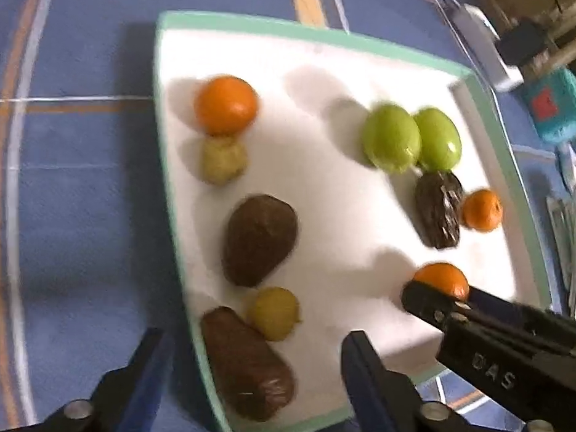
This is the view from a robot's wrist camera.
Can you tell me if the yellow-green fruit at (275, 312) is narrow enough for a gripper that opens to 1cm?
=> no
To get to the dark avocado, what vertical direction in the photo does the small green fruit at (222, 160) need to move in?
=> down
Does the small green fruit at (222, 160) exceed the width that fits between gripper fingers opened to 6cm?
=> no
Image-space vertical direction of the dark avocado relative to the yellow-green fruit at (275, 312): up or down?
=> up
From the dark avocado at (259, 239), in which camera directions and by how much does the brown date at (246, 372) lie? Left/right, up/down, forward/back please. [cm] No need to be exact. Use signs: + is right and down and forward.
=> (-1, 5, -2)
